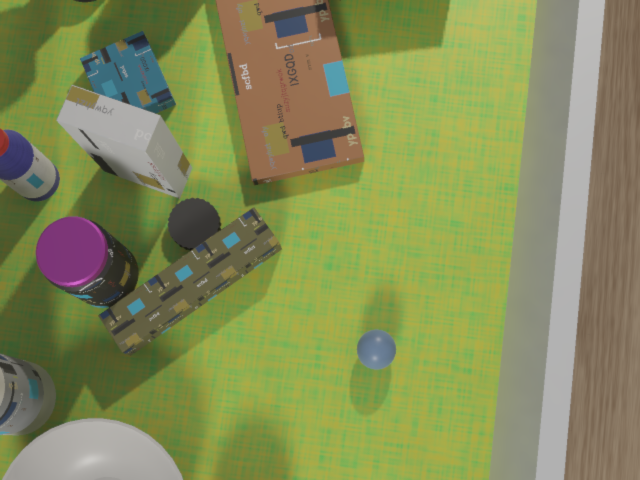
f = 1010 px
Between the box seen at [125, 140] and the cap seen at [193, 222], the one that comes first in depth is the box.
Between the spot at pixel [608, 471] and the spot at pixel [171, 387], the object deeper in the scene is the spot at pixel [608, 471].
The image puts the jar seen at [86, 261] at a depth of 36.5 in.
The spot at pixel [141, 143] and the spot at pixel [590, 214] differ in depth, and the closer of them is the spot at pixel [141, 143].
